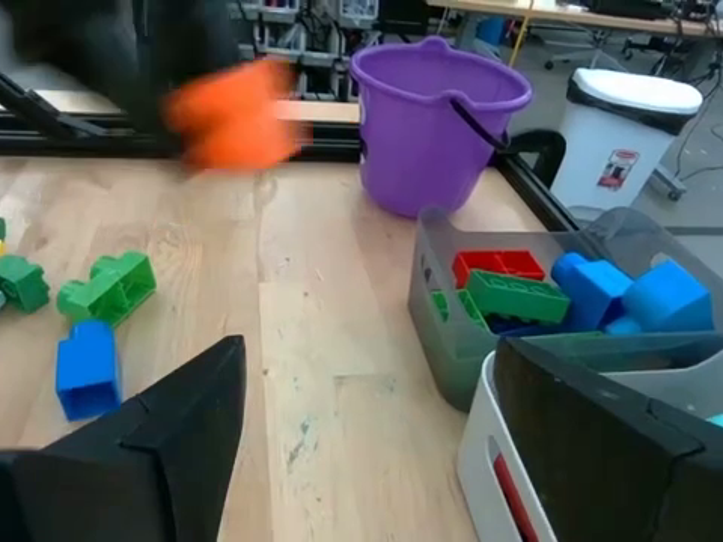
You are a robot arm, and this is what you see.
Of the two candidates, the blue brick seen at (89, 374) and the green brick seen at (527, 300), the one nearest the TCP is the blue brick.
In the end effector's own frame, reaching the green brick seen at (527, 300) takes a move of 12.6 cm right, 7.8 cm down and 21.1 cm forward.
